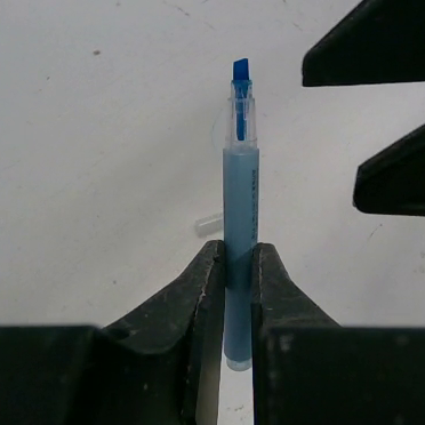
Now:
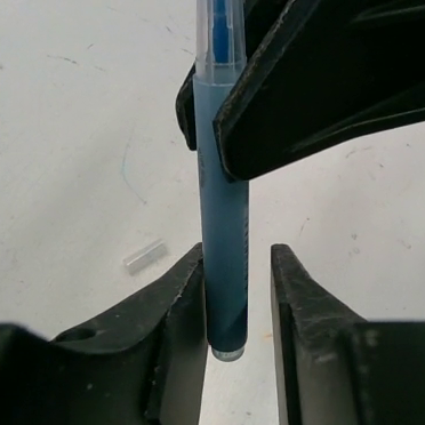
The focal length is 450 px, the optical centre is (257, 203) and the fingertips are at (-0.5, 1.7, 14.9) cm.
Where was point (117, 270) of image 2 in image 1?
[187, 229]
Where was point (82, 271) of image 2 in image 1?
[156, 221]
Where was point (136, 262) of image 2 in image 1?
[208, 225]
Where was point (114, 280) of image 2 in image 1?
[183, 238]
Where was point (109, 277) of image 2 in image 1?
[178, 233]
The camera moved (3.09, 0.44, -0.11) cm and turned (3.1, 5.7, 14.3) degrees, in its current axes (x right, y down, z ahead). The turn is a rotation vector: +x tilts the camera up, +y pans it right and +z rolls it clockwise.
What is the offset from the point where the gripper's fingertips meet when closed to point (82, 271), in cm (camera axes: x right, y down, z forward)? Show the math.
Same point in image 1: (156, 221)
Lens distortion: small
Without the rotation = (156, 221) rotated by (-3.1, -5.7, -14.3) degrees = (119, 277)
Parallax in x = 119 - 82 = 37 px
Pixels from centre = 119 - 257 = -138 px
Depth = (focal length · move right - pixels from centre · move ahead) / parallax = (450 · 3.09 - (-138) · (-0.11)) / 37 = (1390.5 - 15.18) / 37 = 1375.32 / 37 = 37.2 cm
Right of the camera = (x - centre x) · depth / focal length = (82 - 257) · 37.2 / 450 = -14.5 cm
Down from the camera = (y - centre y) · depth / focal length = (271 - 203) · 37.2 / 450 = 5.6 cm
From the fingertips = (right, down, depth) - fingertips = (-14.5, 5.6, 37.2) - (-0.5, 1.7, 14.9) = (-14.0, 3.9, 22.3) cm
Between the fingers? no
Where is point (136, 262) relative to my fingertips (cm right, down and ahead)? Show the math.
Same point in image 1: (208, 225)
Lens distortion: small
Without the rotation = (208, 225) rotated by (-3.1, -5.7, -14.3) degrees = (172, 267)
Parallax in x = 172 - 136 = 36 px
Pixels from centre = 172 - 257 = -85 px
Depth = (focal length · move right - pixels from centre · move ahead) / parallax = (450 · 3.09 - (-85) · (-0.11)) / 36 = (1390.5 - 9.35) / 36 = 1381.15 / 36 = 38.4 cm
Right of the camera = (x - centre x) · depth / focal length = (136 - 257) · 38.4 / 450 = -10.3 cm
Down from the camera = (y - centre y) · depth / focal length = (262 - 203) · 38.4 / 450 = 5.0 cm
From the fingertips = (right, down, depth) - fingertips = (-10.3, 5.0, 38.4) - (-0.5, 1.7, 14.9) = (-9.8, 3.3, 23.5) cm
Between the fingers? no
